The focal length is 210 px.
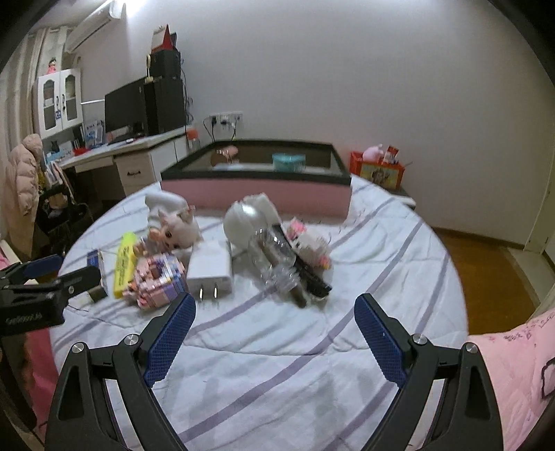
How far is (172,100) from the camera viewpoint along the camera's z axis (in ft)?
3.451

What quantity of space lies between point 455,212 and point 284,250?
6.439ft

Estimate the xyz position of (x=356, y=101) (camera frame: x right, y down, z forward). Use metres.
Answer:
(0.532, -0.866, 1.083)

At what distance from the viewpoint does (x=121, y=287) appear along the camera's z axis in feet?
0.538

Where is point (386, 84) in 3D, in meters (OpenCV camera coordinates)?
(0.725, -0.984, 0.961)

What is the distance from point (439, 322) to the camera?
0.137 m

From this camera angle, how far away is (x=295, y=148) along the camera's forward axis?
453 mm

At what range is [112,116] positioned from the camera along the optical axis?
114.0 centimetres

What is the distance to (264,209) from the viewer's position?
21.8 cm

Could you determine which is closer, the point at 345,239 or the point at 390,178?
the point at 345,239

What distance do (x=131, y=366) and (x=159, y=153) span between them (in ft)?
4.109

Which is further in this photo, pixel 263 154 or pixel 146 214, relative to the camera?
pixel 263 154

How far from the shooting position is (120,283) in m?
0.167

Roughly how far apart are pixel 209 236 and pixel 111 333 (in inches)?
6.15

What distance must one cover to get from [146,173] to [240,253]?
110.1 centimetres

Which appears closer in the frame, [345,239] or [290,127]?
[345,239]

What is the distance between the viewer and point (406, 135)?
1.131m

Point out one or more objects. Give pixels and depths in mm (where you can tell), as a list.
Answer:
- pink open box (255, 189): 279 mm
- black pen (305, 263): 183 mm
- monitor (125, 107): 1100 mm
- teal container (288, 162): 377 mm
- white charger (210, 265): 181 mm
- clear bottle (277, 263)
